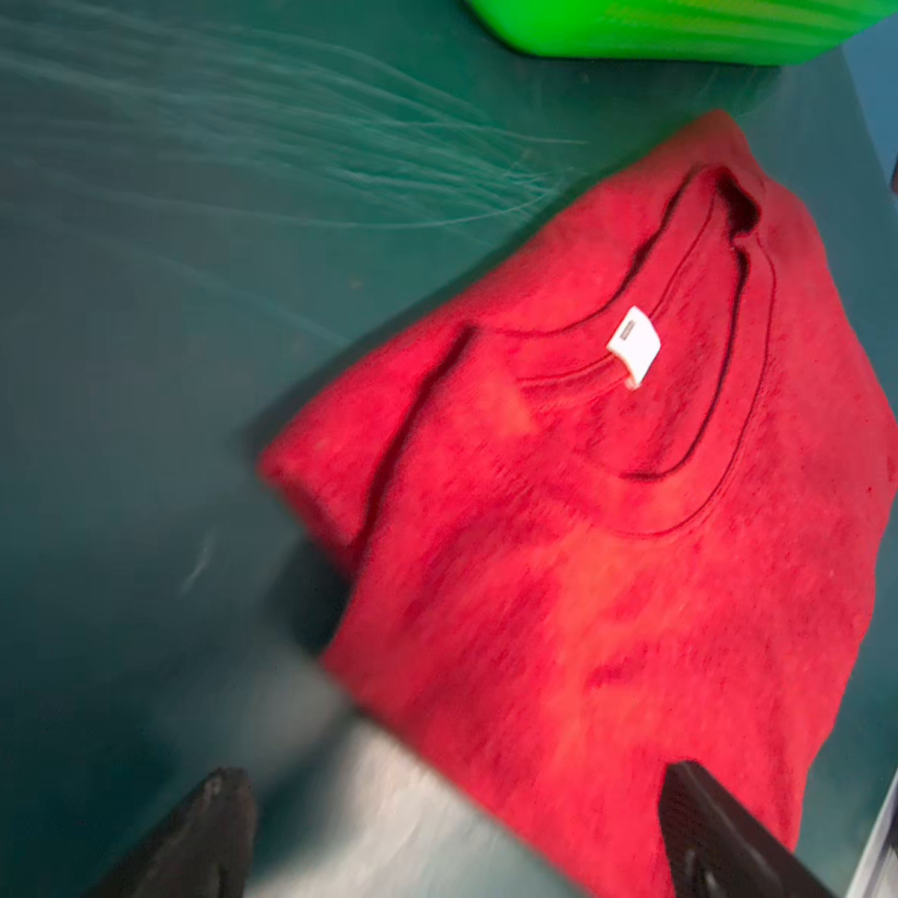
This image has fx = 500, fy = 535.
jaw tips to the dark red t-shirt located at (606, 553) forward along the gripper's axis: 7.0cm.
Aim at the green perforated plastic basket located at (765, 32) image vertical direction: Up.
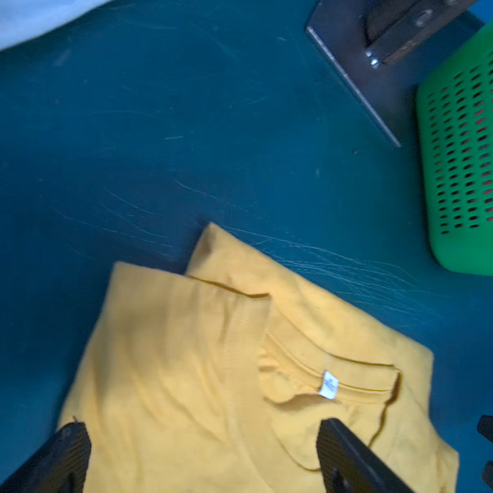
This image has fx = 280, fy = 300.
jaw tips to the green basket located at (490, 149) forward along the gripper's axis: 17.1cm.
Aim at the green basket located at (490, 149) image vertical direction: Up.
